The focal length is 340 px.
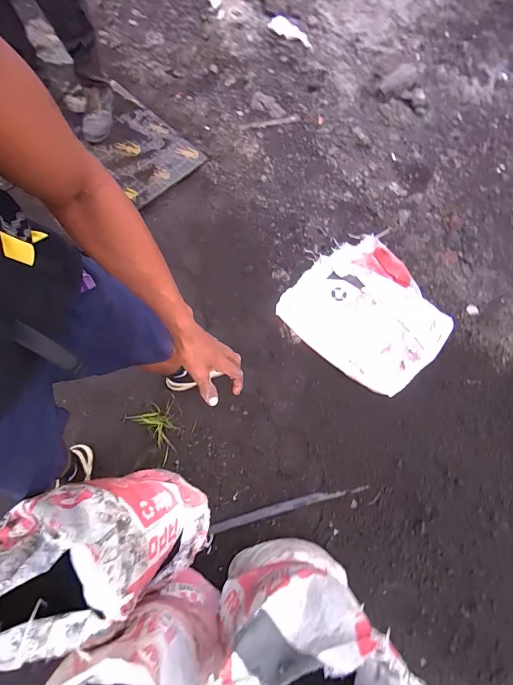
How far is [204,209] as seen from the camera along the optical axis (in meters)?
1.499

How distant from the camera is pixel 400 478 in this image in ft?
3.946

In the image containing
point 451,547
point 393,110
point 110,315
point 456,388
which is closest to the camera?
point 110,315

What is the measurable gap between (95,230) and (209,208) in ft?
3.931

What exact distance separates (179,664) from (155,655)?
0.468 ft

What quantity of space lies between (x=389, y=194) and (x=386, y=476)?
47.94 inches

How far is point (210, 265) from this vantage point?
1.437m

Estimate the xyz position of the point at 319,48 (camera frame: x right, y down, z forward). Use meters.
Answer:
(0.336, -1.556, 1.769)

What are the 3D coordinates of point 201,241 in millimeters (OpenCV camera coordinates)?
(-227, -430, 1460)

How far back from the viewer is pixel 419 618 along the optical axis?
1109mm

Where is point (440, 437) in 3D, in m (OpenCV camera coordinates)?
(0.672, 0.348, 1.223)

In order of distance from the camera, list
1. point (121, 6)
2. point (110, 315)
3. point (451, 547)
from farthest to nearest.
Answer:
1. point (121, 6)
2. point (451, 547)
3. point (110, 315)

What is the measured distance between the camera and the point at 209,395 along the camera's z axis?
0.568 meters

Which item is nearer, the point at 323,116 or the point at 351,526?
the point at 351,526

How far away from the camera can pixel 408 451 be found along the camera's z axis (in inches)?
48.23

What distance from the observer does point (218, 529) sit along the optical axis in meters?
1.186

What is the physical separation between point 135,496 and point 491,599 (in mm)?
1189

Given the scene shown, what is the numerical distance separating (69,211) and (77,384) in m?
1.086

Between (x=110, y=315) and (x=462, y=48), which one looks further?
(x=462, y=48)

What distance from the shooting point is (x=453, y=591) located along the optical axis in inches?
44.13

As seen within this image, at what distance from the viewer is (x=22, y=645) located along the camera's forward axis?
1.919ft

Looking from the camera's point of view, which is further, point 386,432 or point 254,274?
point 254,274

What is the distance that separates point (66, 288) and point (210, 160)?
123.5 cm
